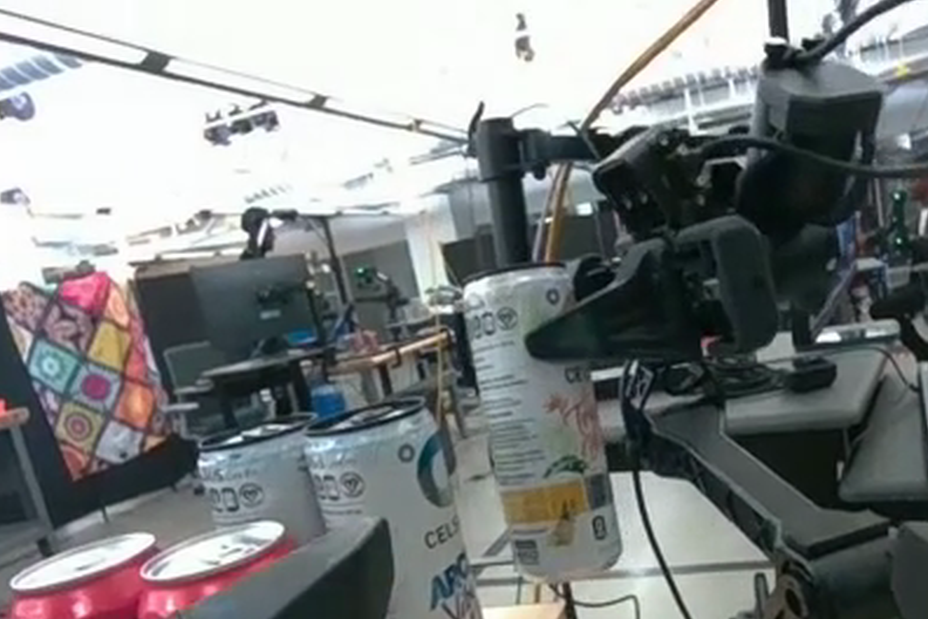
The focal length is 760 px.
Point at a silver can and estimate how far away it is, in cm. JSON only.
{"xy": [254, 474], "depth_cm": 32.9}
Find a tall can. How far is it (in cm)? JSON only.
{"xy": [551, 470], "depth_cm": 36.6}
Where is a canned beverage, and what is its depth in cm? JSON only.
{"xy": [78, 592], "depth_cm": 29.8}
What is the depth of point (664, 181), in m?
0.387
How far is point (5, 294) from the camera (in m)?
4.821
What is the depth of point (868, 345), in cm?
108.1
